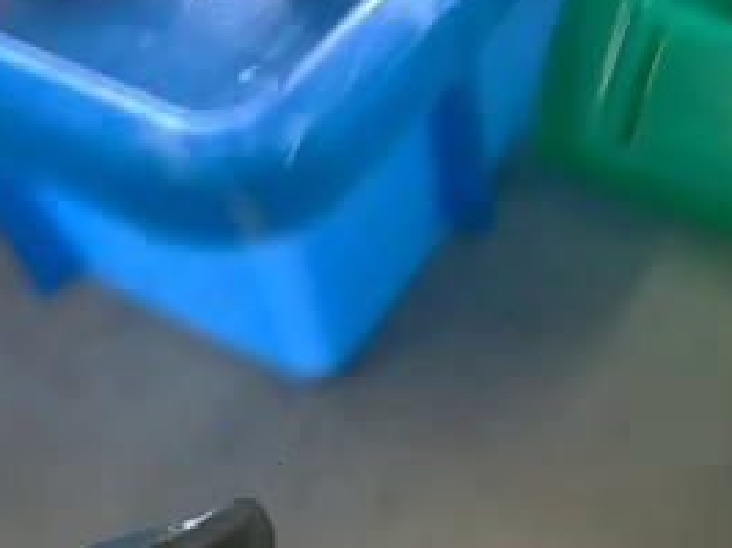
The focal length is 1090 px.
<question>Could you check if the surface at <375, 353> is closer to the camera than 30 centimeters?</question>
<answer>yes</answer>
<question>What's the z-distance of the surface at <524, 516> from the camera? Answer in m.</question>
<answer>about 0.172 meters</answer>
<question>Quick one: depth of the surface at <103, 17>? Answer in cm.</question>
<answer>about 25.0 centimeters</answer>
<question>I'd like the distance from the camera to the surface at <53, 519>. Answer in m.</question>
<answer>about 0.184 meters</answer>
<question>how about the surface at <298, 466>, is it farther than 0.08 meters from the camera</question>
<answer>yes</answer>
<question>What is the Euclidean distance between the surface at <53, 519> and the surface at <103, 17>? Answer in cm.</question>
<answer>about 11.5 centimeters</answer>
